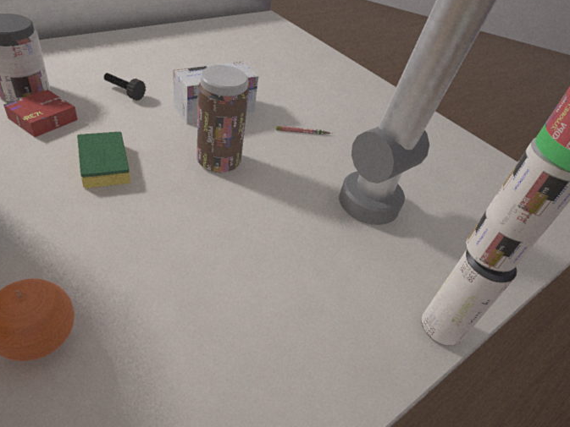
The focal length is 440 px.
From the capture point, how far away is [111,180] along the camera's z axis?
0.63m

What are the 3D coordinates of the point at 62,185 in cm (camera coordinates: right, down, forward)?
(-32.5, -4.1, 62.6)

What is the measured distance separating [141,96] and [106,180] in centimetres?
25.8

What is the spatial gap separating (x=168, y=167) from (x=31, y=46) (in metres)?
0.31

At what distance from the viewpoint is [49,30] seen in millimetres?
954

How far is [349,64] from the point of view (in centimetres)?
108.6

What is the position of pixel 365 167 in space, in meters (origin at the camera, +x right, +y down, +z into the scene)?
(0.114, -0.065, 0.625)

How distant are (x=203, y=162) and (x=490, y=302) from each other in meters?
0.45

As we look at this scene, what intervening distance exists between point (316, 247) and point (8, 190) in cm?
44.0

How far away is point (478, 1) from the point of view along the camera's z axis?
45.5 centimetres

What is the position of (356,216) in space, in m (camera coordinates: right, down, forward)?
(0.109, 0.004, 0.665)

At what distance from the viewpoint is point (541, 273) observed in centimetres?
65.3

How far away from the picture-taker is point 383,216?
657 mm

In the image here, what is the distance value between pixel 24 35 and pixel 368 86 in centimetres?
68.9

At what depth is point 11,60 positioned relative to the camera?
700 mm

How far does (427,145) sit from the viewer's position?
62.3 centimetres

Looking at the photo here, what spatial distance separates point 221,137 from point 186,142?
0.12 m

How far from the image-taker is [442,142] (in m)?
0.88
